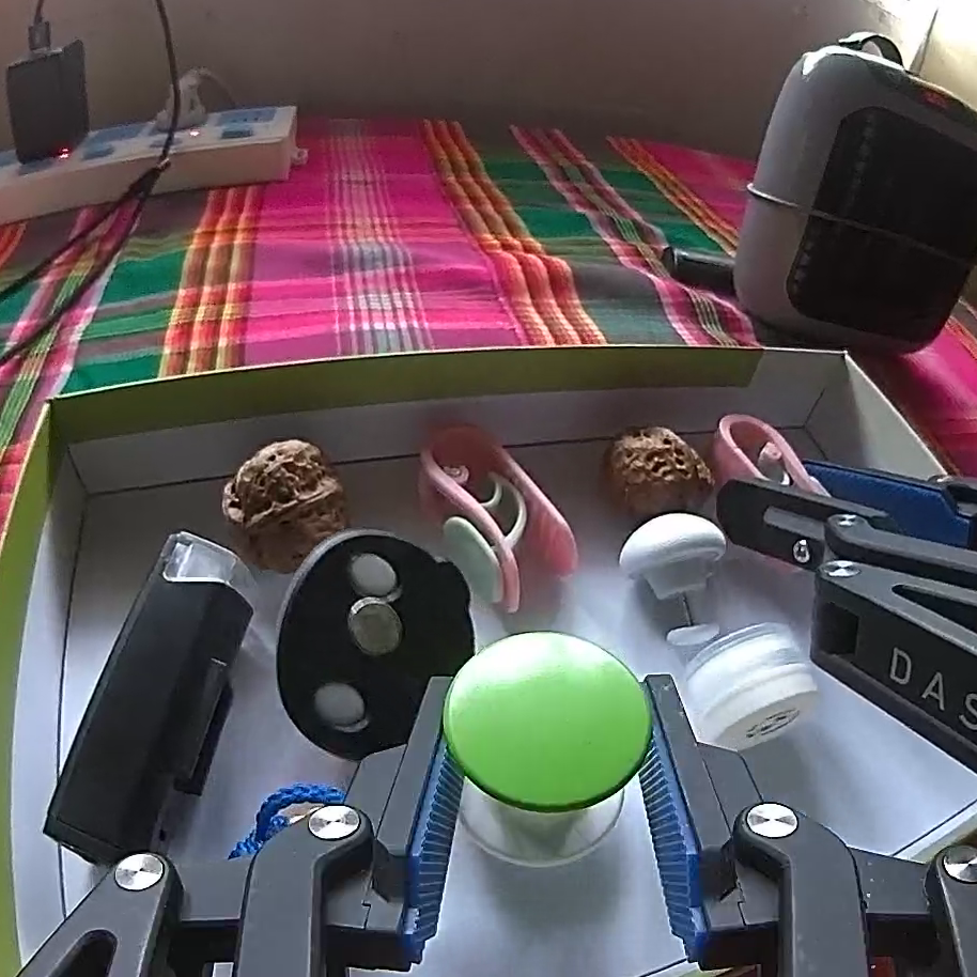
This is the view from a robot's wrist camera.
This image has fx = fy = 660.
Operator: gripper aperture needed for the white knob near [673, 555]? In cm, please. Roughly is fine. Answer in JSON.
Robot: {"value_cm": 2}
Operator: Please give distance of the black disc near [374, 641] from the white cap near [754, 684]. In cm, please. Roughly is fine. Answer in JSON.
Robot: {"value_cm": 7}
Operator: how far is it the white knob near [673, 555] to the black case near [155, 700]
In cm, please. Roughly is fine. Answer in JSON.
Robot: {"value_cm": 11}
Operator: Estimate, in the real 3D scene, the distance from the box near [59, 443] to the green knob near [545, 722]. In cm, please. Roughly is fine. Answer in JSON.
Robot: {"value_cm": 13}
